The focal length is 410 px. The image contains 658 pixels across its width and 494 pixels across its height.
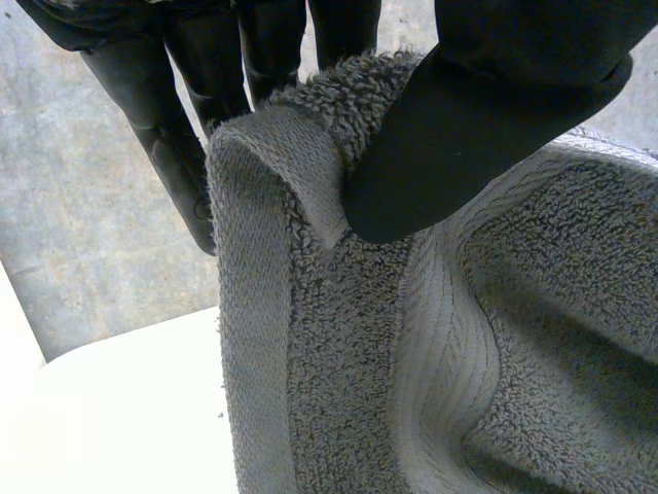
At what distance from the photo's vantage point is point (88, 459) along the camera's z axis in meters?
0.36

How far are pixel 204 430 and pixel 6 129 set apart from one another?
0.51 m

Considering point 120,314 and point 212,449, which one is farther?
point 120,314

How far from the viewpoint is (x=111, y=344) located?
2.013 ft

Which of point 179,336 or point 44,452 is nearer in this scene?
point 44,452

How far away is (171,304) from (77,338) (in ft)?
0.49

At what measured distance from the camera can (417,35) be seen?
672 millimetres

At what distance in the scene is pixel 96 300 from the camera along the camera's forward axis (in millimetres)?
625

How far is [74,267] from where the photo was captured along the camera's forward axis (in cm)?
60.9

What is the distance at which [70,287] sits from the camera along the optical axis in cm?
61.2

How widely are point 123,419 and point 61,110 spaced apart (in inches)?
17.19

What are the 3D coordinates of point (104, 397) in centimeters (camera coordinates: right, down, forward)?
(-25.9, 16.9, 46.0)

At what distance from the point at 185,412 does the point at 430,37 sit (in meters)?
0.67

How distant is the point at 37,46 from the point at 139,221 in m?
0.27

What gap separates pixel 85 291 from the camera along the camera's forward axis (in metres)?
0.62

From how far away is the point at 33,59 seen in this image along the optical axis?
546 mm

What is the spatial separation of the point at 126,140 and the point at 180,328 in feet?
0.96

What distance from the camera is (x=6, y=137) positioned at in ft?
1.82

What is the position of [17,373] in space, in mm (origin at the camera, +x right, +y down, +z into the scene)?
(-416, 164, 534)

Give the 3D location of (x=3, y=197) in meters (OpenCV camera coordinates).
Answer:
(-0.463, -0.076, 0.567)
